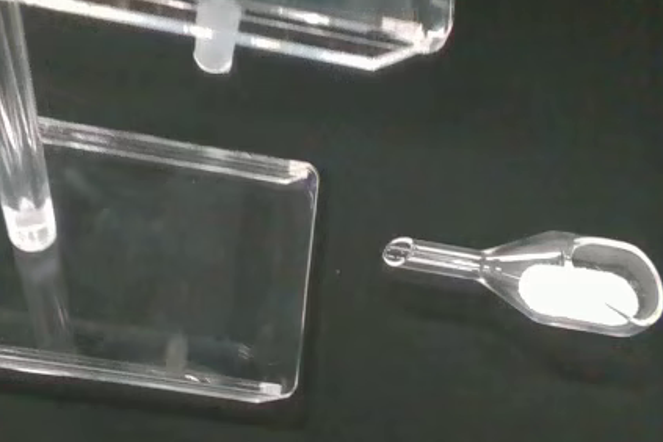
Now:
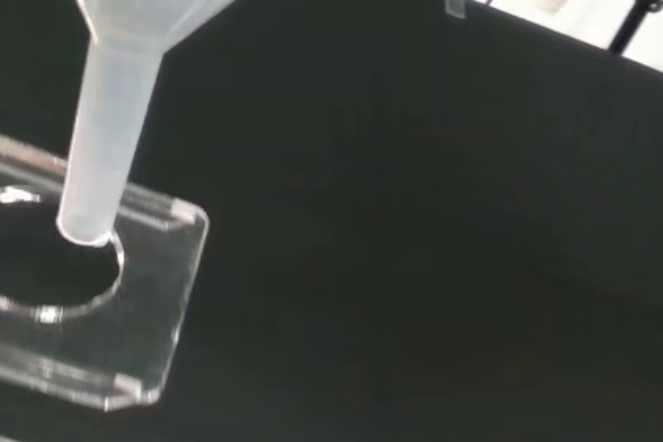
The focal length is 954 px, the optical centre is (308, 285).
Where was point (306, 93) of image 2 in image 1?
out of view
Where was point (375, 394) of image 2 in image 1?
[652, 121]
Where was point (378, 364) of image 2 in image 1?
[655, 81]
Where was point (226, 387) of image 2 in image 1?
[460, 127]
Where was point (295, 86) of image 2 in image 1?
out of view
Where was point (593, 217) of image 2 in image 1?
out of view
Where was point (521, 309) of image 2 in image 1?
out of view
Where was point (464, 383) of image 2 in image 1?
out of view
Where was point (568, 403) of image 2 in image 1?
out of view
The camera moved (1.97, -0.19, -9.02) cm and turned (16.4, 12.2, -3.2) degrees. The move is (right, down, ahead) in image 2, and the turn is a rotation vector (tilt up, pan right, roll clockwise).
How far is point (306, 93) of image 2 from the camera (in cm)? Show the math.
Same point in image 1: out of view, so can't triangulate
Depth by eye: about 68.3 cm
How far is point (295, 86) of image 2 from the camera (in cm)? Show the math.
Same point in image 1: out of view, so can't triangulate
Depth by eye: about 68.3 cm
